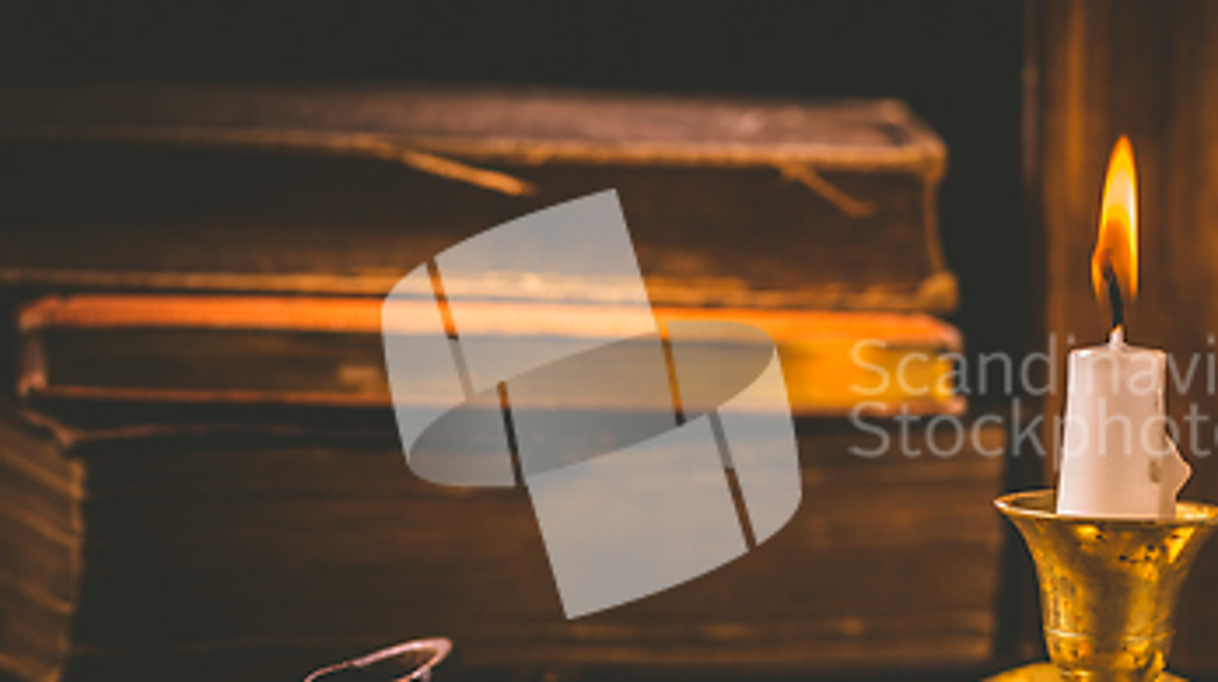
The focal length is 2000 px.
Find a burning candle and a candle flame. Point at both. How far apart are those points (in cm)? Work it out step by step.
Burning candle: at (1118, 386), depth ≈ 33.9 cm
Candle flame: at (1118, 236), depth ≈ 36.4 cm
Offset in the image plane ≈ 2.7 cm
Depth offset = 36.4 - 33.9 = 2.5 cm
Total distance = √(offset in the image plane² + depth offset²) = √(2.7² + 2.5²) = 3.7 cm
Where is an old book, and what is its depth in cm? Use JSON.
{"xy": [355, 351], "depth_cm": 47.4}
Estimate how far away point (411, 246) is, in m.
0.49
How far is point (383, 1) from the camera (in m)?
0.58
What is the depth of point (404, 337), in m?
0.47
